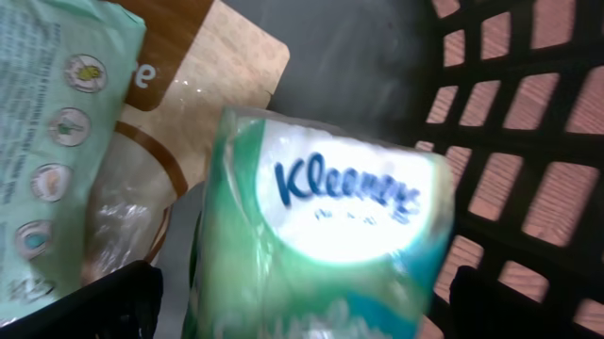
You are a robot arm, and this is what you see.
Judging by the picture, is the gripper right of the packet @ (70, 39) or left of it?
Right
Image question: is the Kleenex tissue pack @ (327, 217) up or down from the packet?
Down
For the packet, the stationary target, which direction must the Kleenex tissue pack be moved horizontally in the image?
Left
To end up at the packet, does the Kleenex tissue pack have to move farther from the camera or closer to it?
Farther
